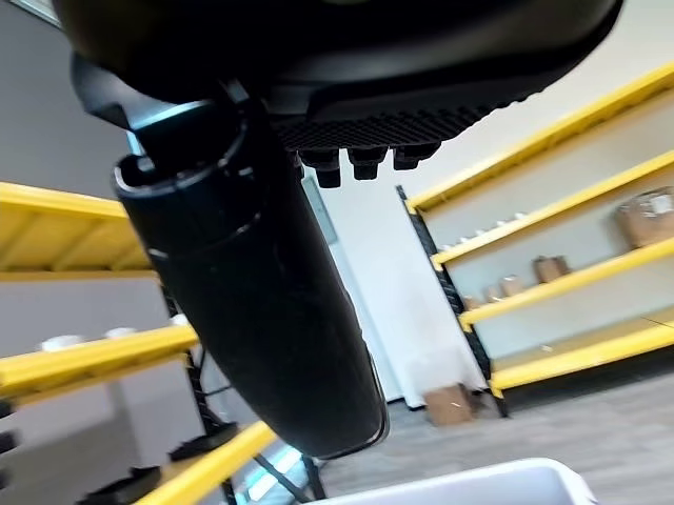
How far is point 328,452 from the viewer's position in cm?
9.8

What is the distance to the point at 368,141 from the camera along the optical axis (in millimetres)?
80

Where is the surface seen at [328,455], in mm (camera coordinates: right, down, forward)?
(-2, 60, 100)

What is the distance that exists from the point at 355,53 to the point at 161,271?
5.0cm

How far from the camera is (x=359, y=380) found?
0.278ft

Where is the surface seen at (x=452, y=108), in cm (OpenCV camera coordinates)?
(2.2, -3.0, 6.1)

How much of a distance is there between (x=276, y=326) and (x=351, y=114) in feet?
0.149

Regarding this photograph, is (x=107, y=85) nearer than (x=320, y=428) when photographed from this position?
Yes

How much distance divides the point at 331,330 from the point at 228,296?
24 millimetres

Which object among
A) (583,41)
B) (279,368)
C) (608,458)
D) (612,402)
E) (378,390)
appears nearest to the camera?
(583,41)

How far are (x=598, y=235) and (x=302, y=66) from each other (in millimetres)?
1976

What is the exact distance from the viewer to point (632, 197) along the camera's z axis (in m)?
1.481

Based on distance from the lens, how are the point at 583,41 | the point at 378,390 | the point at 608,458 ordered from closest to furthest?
1. the point at 583,41
2. the point at 378,390
3. the point at 608,458

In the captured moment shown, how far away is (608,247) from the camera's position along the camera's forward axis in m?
1.528

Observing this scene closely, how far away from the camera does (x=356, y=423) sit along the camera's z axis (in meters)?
0.091

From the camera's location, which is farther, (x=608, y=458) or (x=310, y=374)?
(x=608, y=458)

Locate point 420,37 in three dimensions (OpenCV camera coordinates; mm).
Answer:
(12, -33, 46)

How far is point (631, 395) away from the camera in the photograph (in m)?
1.334

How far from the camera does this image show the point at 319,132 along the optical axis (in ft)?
0.239

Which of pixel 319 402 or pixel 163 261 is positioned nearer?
pixel 163 261

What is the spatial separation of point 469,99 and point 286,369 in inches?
2.60

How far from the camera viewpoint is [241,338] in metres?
0.067

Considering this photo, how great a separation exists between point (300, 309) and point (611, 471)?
142.1 cm
